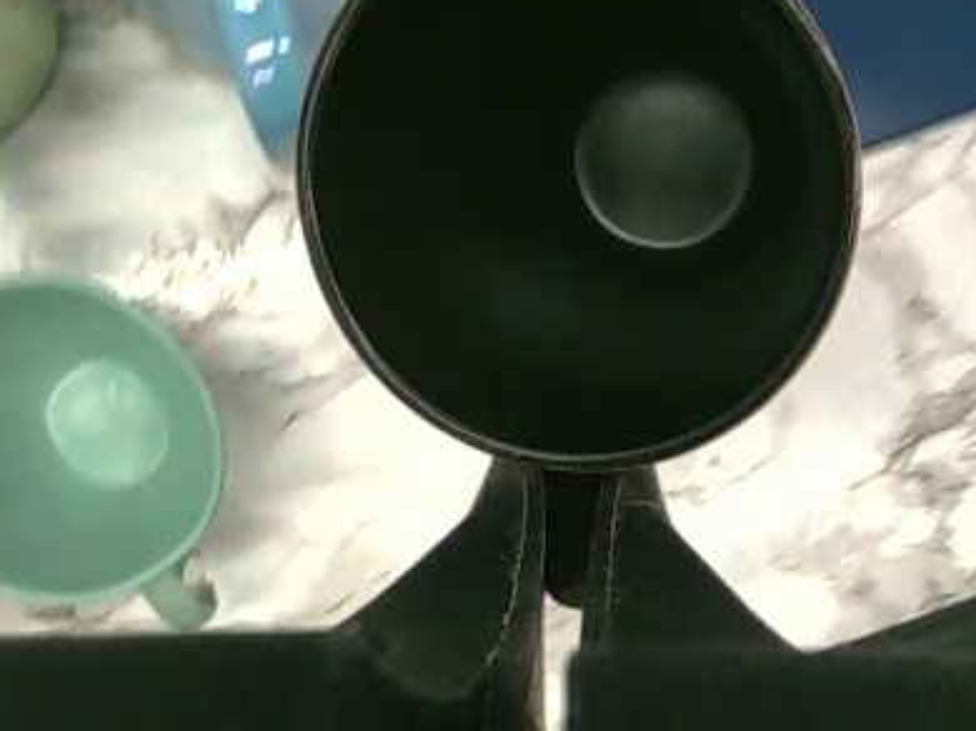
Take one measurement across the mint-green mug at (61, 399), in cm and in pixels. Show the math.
True size ≈ 8.9 cm
Opposite edges: (25, 599), (83, 281)
Size in pixels = √((83 - 25)² + (599 - 281)²) = 323 px
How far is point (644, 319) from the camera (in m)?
0.14
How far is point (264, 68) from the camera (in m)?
0.25
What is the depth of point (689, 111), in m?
0.15
